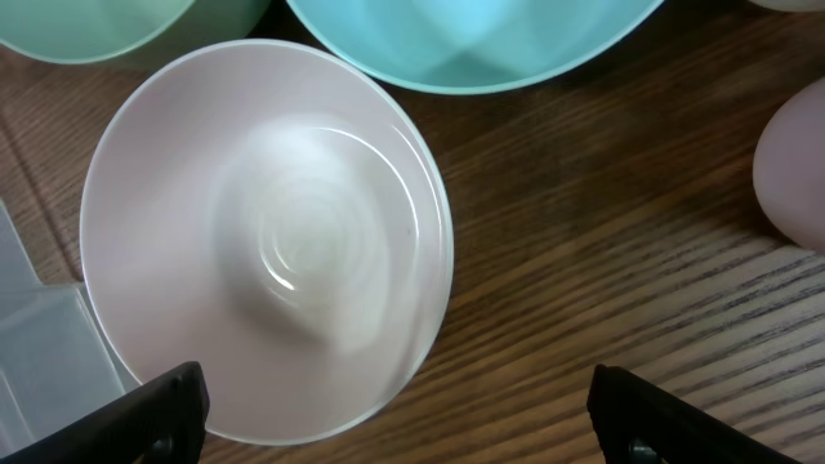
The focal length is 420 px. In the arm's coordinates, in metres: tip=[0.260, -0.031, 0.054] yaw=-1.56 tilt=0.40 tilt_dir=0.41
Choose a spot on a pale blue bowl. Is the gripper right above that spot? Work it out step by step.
Pale blue bowl: at (459, 47)
Going straight down, the gripper lands at: (422, 349)
Error right in the image: about 0.007 m
Error up in the image: about 0.098 m
Image right, in the arm's axes = (cos(yaw), sin(yaw)) = (cos(-1.56), sin(-1.56)) = (0.011, -1.000)
Image up, in the arm's axes = (-sin(yaw), cos(yaw)) = (1.000, 0.011)
Move = error right * image right + error up * image up = 0.007 * (0.011, -1.000) + 0.098 * (1.000, 0.011) = (0.098, -0.006) m
New position = tip + move = (0.260, -0.031) + (0.098, -0.006) = (0.358, -0.037) m
Distance to move = sqrt(0.098^2 + (-0.006)^2) = 0.098 m
Lined up (within 0.02 m)? 0.098 >= 0.02, so no
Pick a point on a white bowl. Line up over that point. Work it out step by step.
White bowl: at (267, 226)
Going straight down, the gripper lands at: (422, 349)
Error right in the image: about -0.070 m
Error up in the image: about 0.032 m
Image right, in the arm's axes = (cos(yaw), sin(yaw)) = (cos(-1.56), sin(-1.56)) = (0.011, -1.000)
Image up, in the arm's axes = (-sin(yaw), cos(yaw)) = (1.000, 0.011)
Move = error right * image right + error up * image up = -0.070 * (0.011, -1.000) + 0.032 * (1.000, 0.011) = (0.031, 0.070) m
New position = tip + move = (0.260, -0.031) + (0.031, 0.070) = (0.291, 0.039) m
Distance to move = sqrt(0.031^2 + 0.070^2) = 0.077 m
Lined up already (within 0.02 m)? 0.077 >= 0.02, so no
